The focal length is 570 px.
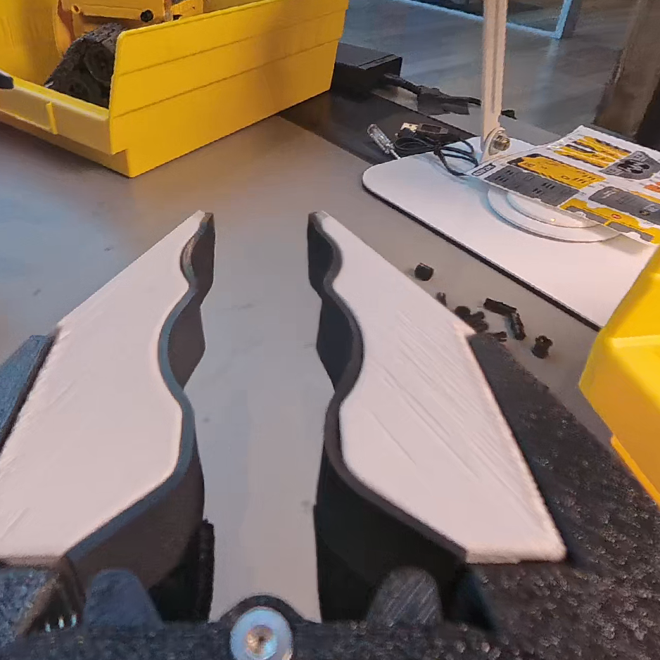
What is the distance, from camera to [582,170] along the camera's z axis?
1.433 ft

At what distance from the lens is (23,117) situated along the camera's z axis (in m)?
0.382

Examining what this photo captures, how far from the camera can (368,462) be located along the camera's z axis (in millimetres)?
76

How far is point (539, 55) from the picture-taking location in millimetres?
3345

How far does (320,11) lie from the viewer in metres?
0.469

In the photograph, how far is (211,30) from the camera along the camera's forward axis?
14.63 inches

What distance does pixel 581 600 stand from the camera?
6.5 cm

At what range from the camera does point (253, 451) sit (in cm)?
22.5
